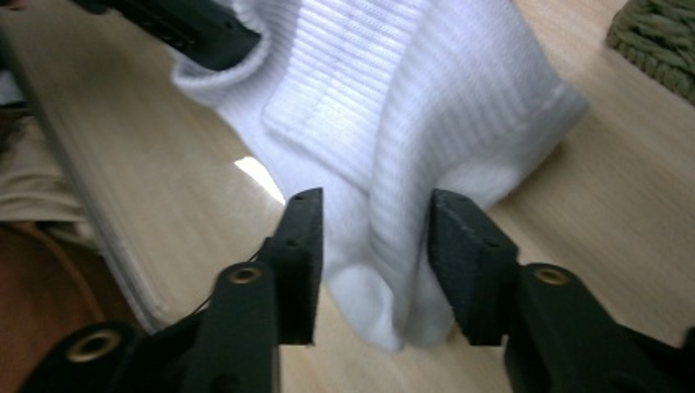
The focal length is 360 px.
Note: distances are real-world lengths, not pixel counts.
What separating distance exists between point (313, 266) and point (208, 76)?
9.5 centimetres

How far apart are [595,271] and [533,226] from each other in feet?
0.07

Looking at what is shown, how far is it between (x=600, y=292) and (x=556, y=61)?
78 mm

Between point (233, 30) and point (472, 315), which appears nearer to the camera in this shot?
point (472, 315)

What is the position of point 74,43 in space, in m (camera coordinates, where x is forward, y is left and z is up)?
(0.202, 0.156, 0.087)

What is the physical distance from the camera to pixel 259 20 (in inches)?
4.26

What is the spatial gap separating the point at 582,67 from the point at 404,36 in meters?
0.07

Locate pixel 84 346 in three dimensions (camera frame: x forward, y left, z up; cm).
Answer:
(5.3, 3.9, -2.3)

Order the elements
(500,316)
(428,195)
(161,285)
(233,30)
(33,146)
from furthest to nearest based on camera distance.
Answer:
(33,146) → (161,285) → (233,30) → (428,195) → (500,316)

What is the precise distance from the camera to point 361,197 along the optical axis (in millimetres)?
106

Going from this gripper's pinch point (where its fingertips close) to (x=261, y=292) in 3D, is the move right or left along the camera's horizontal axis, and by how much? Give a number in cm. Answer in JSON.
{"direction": "left", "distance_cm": 2.3}

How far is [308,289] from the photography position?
0.232ft

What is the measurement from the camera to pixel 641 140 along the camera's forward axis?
0.11 metres

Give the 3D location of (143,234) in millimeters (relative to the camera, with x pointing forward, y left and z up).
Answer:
(173, 99, -19)

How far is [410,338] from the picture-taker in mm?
107

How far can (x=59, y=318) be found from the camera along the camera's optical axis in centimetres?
18.1

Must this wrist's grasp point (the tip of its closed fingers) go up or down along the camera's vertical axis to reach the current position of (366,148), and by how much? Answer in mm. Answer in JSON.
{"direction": "up", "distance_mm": 20}

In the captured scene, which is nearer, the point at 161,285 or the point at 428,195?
the point at 428,195

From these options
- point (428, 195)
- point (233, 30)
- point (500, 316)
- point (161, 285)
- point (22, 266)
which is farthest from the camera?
point (22, 266)

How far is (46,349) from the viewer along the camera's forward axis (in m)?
0.17

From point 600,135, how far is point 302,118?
9.7 centimetres

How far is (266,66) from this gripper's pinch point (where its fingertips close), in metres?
0.06

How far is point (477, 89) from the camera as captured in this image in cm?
8.3

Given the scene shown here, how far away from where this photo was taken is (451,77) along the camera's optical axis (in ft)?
0.27

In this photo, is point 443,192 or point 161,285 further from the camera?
point 161,285

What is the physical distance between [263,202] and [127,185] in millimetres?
80

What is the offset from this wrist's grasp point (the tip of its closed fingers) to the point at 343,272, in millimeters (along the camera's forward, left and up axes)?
(3, 10, -18)
